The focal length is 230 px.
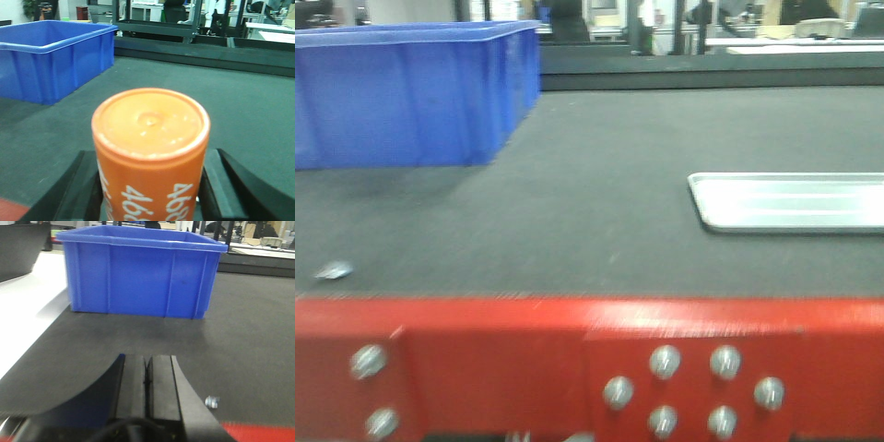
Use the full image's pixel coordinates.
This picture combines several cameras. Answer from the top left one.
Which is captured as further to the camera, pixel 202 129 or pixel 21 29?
pixel 21 29

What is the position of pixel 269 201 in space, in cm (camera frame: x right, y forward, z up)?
(3.6, 6.8, -2.9)

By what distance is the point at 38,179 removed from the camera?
413mm

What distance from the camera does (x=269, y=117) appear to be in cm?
65.9

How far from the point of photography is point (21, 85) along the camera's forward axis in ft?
2.137

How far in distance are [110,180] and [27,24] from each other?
3.018 feet

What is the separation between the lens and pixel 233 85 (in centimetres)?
87.3

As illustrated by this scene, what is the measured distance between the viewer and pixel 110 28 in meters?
0.905

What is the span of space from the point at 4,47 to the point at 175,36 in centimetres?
140.4

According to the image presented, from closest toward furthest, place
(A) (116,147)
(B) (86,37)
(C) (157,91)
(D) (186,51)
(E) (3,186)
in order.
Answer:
(A) (116,147), (C) (157,91), (E) (3,186), (B) (86,37), (D) (186,51)

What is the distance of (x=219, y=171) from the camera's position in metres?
0.091

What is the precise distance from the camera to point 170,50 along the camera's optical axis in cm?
108.8

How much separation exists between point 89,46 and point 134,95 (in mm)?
748

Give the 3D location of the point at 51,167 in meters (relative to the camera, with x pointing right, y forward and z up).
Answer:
(-0.185, 0.441, -0.124)

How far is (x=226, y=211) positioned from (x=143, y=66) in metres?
0.983

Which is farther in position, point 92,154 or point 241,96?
point 241,96

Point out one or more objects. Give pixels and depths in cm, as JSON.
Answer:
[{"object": "grey belt", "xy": [239, 106], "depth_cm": 71.8}, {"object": "orange capacitor", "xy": [150, 137], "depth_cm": 7.6}]

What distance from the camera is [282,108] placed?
2.334ft
